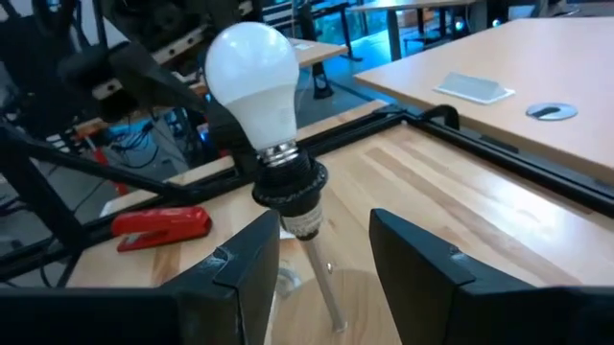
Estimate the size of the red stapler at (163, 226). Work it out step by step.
True size ≈ 17.3 cm
Edges: (113, 234), (210, 219)
Size in pixels = √((210 − 113)² + (234 − 219)²) = 98 px
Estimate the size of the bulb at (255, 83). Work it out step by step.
True size ≈ 7.3 cm
Edges: (236, 24), (276, 145)
Size in pixels = √((276 − 236)² + (145 − 24)²) = 127 px
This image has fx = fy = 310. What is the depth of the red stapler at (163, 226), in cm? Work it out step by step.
Distance = focal length × true size / size in pixels = 310 × 17.3 / 98 = 54.7 cm
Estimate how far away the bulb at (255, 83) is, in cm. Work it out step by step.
Distance = focal length × true size / size in pixels = 310 × 7.3 / 127 = 17.8 cm
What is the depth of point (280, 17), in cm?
382.5
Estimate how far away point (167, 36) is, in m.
0.279
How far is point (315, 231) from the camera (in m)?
0.228
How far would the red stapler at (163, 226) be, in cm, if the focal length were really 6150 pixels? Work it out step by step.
Distance = focal length × true size / size in pixels = 6150 × 17.3 / 98 = 1085.7 cm
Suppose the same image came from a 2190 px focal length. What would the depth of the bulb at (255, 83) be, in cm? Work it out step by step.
Distance = focal length × true size / size in pixels = 2190 × 7.3 / 127 = 125.9 cm
